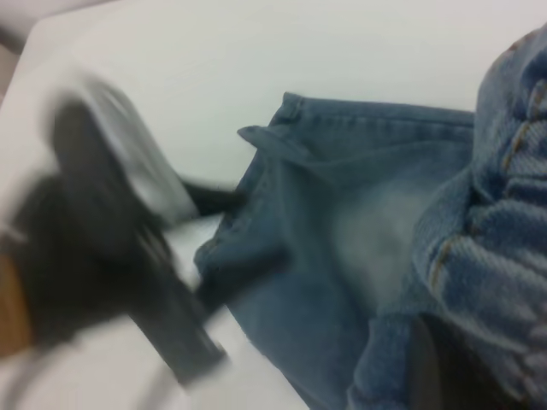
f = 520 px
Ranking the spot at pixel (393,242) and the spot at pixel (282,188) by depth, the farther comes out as the spot at pixel (282,188).
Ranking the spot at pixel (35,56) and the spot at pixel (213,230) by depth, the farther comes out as the spot at pixel (35,56).
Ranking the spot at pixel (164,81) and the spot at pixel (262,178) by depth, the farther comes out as the spot at pixel (164,81).
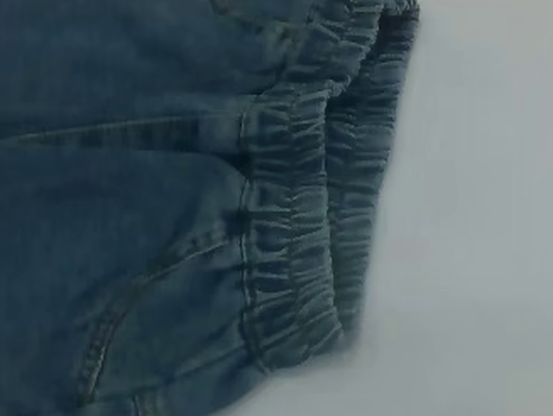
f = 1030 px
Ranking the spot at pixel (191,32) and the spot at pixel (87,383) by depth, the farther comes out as the spot at pixel (191,32).
